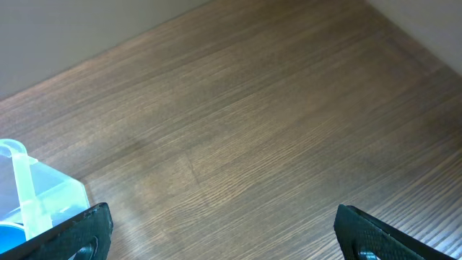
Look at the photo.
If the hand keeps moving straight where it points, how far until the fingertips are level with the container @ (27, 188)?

approx. 115 mm

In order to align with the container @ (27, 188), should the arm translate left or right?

left

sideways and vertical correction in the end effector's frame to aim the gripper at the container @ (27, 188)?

204 mm left; 81 mm down

